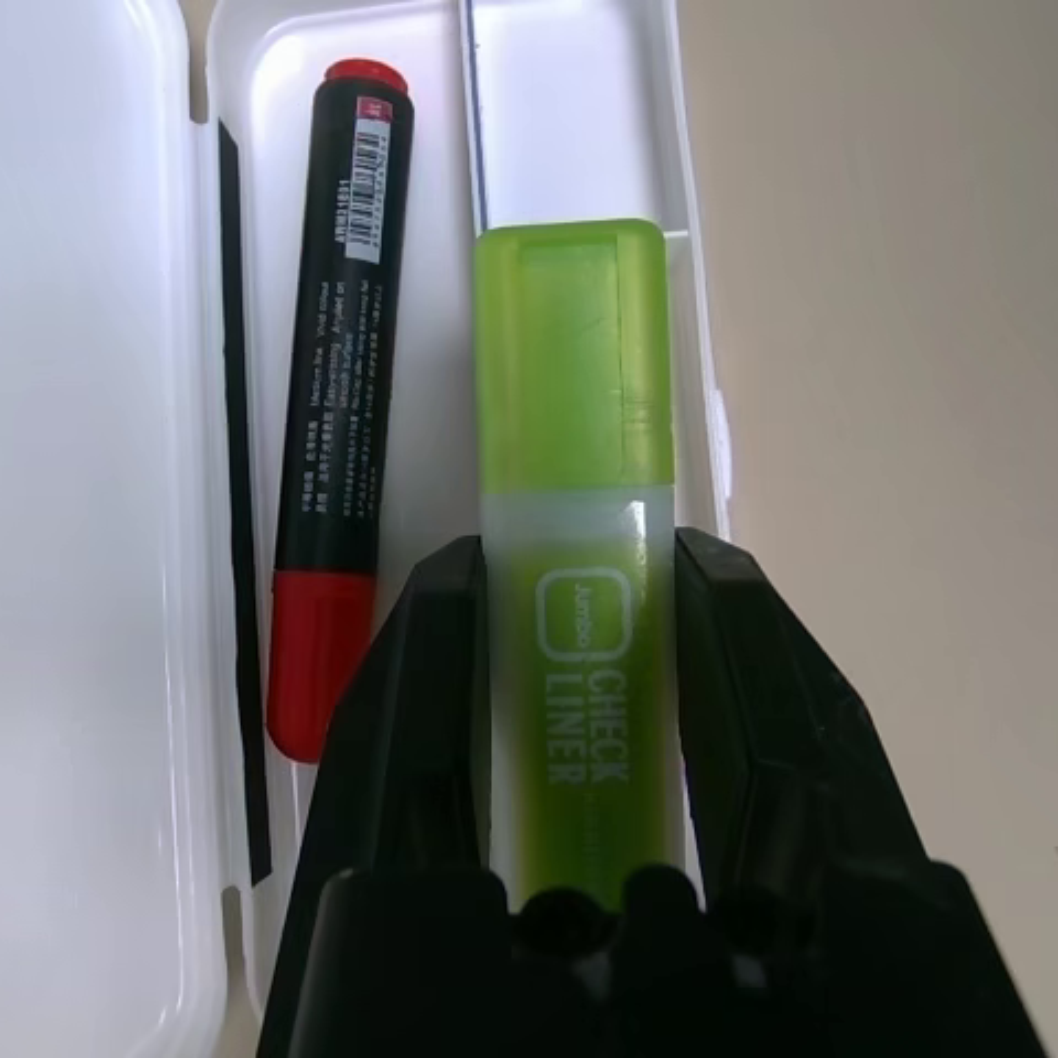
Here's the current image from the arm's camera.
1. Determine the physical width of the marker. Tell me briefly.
0.018 meters or so.
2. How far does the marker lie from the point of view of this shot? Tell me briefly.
Approximately 0.149 meters.
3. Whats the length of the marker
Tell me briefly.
0.124 meters, roughly.
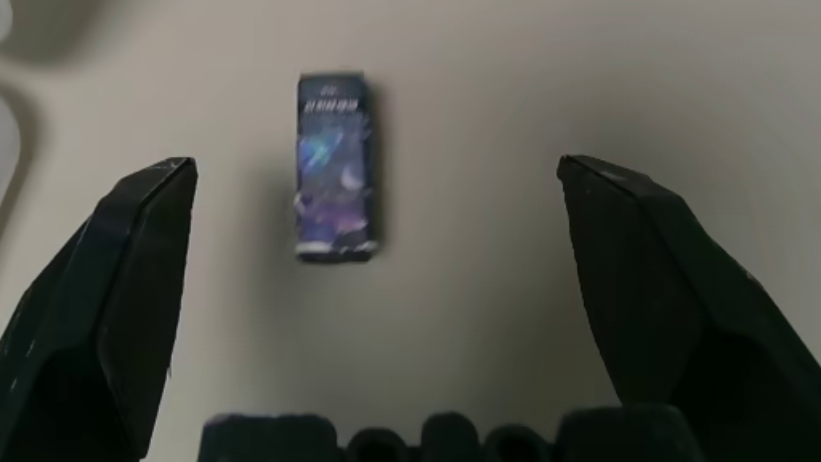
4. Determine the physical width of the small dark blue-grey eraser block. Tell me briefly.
0.018 meters or so.
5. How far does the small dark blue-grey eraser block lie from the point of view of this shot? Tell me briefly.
Approximately 0.145 meters.
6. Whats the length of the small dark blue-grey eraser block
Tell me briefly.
0.044 meters, roughly.
